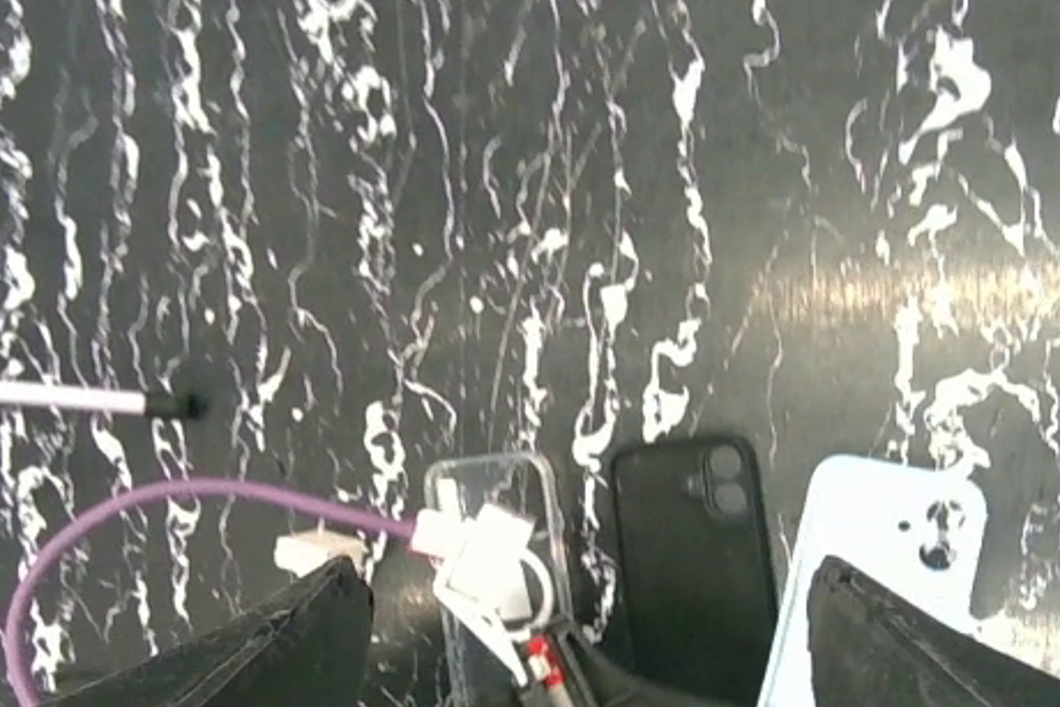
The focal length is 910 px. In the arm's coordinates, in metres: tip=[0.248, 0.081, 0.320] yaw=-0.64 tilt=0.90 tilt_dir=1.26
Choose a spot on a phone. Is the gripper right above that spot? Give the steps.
Phone: at (699, 593)
Where the gripper would land: (829, 486)
Error right in the picture ≈ -0.064 m
Error up in the picture ≈ -0.055 m
Picture right, in the arm's axes = (cos(yaw), sin(yaw)) = (cos(-0.64), sin(-0.64)) = (0.802, -0.597)
Picture up, in the arm's axes = (-sin(yaw), cos(yaw)) = (0.597, 0.802)
Move = error right · picture right + error up · picture up = -0.064 · (0.802, -0.597) + (-0.055) · (0.597, 0.802) = (-0.084, -0.006) m
Goal = tip + move = (0.248, 0.081) + (-0.084, -0.006) = (0.164, 0.075) m
Distance to move = √((-0.084)² + (-0.006)²) = 0.084 m
Lined up (within 0.02 m)? 0.084 ≥ 0.02, so no
